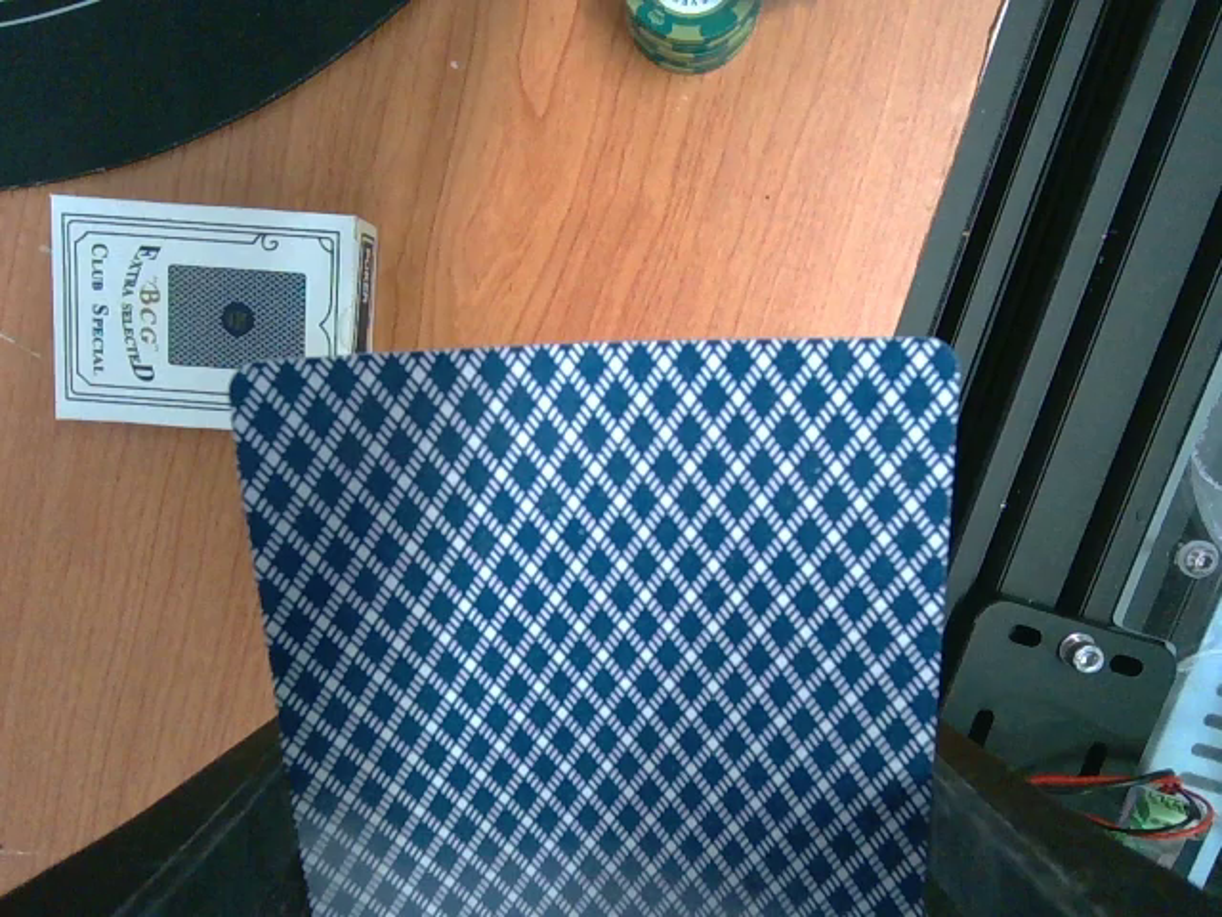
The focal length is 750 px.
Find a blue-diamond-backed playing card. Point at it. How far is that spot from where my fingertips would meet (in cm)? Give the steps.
Where the fingertips would meet: pixel (609, 731), depth: about 9.5 cm
Blue-diamond-backed playing card: pixel (604, 597), depth: about 6.9 cm
Forward = object depth - fingertip depth = 6.9 - 9.5 = -2.6 cm
Right of the fingertips: about -0.1 cm
Down from the fingertips: about -2.2 cm
Distance = sqrt(forward^2 + right^2 + down^2) = sqrt((-2.6)^2 + (-0.1)^2 + (-2.2)^2) = 3.4 cm
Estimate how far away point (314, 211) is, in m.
0.231
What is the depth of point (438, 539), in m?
0.067
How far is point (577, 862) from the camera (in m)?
0.075
